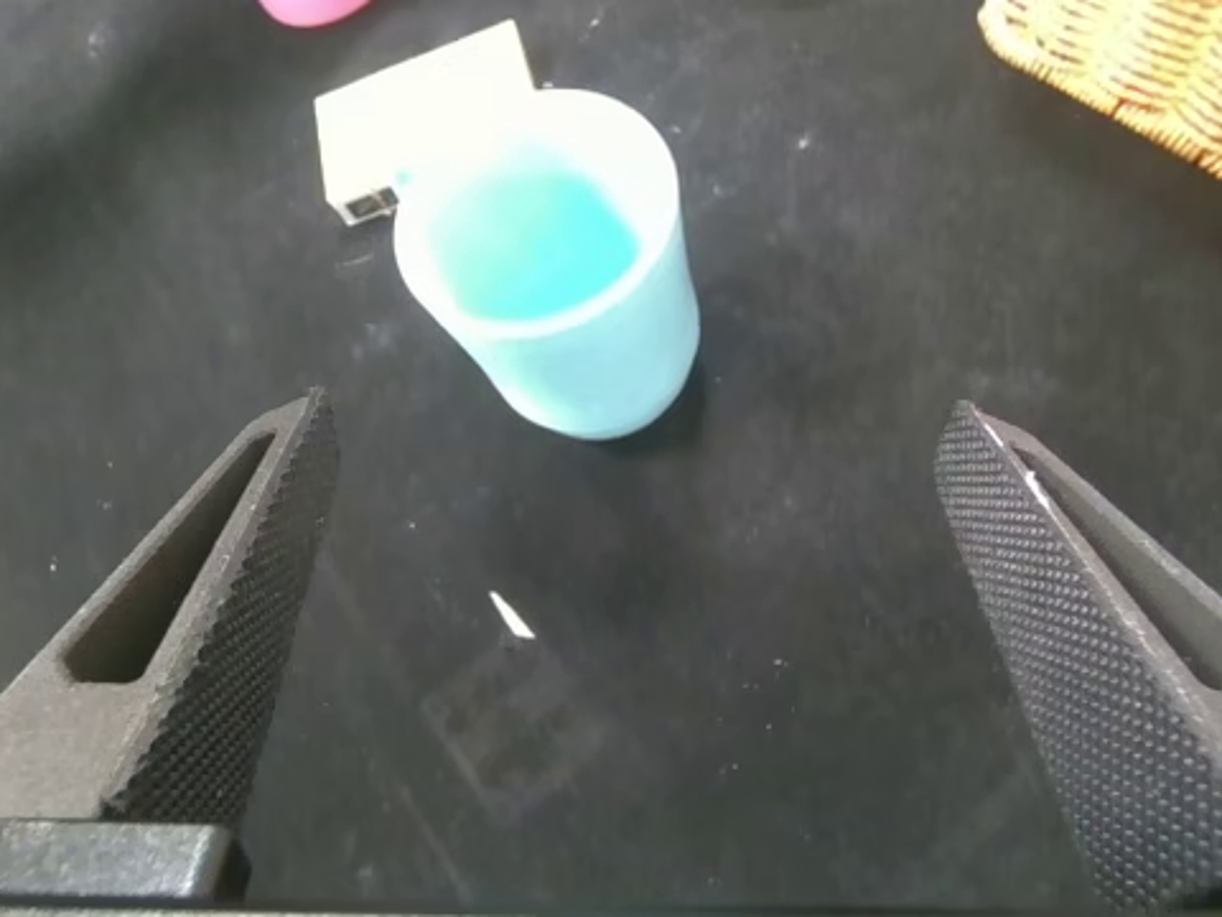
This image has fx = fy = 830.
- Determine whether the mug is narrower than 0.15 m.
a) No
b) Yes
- b
